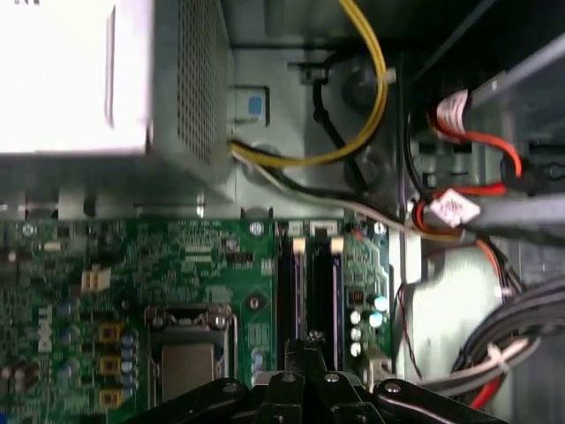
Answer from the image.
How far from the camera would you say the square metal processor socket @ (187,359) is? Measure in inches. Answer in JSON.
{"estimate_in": 7.8}
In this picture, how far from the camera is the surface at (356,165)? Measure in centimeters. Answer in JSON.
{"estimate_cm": 21.7}
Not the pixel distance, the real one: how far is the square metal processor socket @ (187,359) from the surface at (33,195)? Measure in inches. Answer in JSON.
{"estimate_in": 4.5}
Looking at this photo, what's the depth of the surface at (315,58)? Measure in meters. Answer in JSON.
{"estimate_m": 0.222}
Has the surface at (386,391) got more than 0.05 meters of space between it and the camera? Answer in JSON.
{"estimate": true}
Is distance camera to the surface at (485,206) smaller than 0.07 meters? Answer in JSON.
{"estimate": false}
